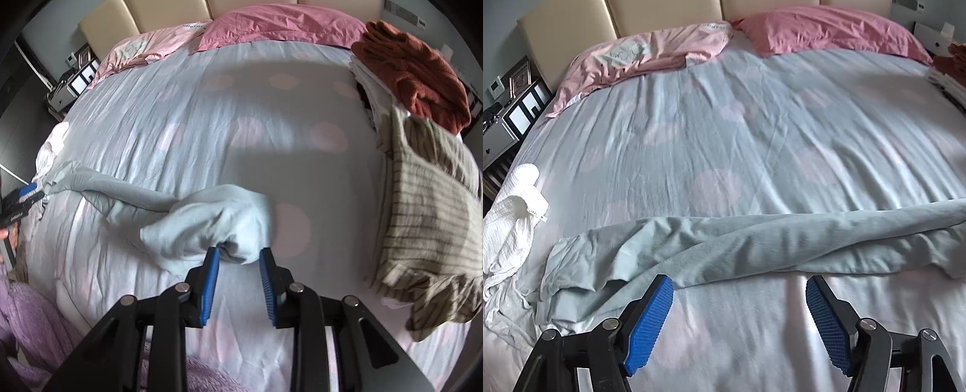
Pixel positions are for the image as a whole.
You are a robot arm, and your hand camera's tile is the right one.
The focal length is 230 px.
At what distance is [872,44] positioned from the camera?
518 millimetres

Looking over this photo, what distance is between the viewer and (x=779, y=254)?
0.21 meters

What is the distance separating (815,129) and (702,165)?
17.3 cm

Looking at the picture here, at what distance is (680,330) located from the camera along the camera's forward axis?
18.9 centimetres

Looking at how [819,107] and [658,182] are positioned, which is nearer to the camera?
[658,182]

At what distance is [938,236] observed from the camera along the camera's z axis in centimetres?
18.1

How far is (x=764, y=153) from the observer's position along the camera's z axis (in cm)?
30.4

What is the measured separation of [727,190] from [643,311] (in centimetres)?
20.7

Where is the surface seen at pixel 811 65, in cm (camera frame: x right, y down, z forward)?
(19.6, -31.6, 46.4)

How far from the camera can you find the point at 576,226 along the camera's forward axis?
28.9 cm

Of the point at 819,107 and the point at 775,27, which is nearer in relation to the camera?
the point at 819,107

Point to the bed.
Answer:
(777, 132)

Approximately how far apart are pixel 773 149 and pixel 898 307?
246mm

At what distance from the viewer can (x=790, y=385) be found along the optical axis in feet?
0.47

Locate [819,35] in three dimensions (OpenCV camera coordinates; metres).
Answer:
(0.265, -0.482, 0.522)

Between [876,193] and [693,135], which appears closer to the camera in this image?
[876,193]

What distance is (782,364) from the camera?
158 millimetres

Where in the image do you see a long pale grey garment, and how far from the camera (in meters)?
(777, 241), 0.220 meters

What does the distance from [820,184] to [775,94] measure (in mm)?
219

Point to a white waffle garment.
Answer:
(510,233)
